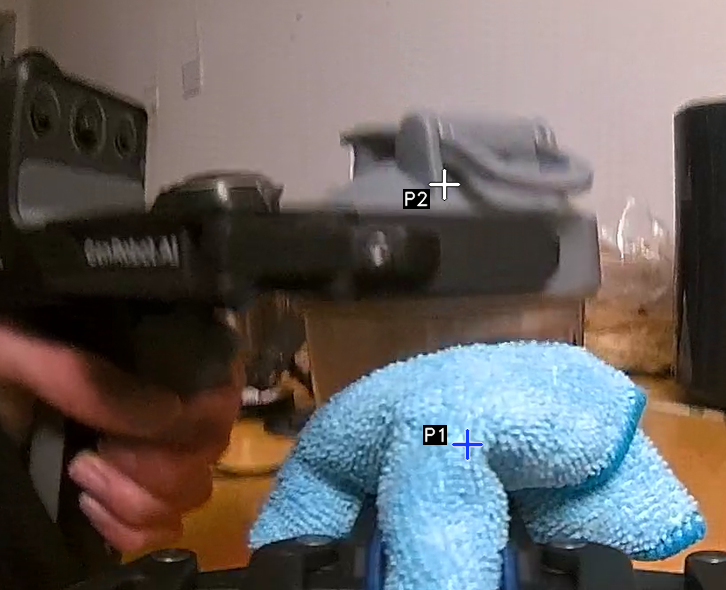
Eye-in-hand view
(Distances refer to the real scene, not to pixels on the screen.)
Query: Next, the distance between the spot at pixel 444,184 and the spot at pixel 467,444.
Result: 8.3 cm
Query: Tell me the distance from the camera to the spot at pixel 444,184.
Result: 16.4 cm
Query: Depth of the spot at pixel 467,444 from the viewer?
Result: 9.9 cm
